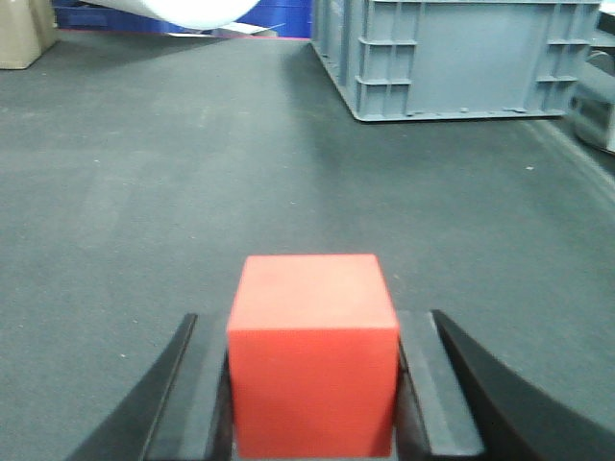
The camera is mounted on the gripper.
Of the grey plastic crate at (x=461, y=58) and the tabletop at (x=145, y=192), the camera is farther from the grey plastic crate.
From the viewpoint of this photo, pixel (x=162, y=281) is 493 mm away.
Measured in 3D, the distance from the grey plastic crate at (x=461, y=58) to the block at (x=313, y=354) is 821 mm.
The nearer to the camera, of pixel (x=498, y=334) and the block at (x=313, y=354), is the block at (x=313, y=354).
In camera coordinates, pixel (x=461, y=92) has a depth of 849 mm.
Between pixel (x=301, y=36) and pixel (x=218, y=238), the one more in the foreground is pixel (x=218, y=238).
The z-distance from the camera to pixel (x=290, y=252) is 528 mm.
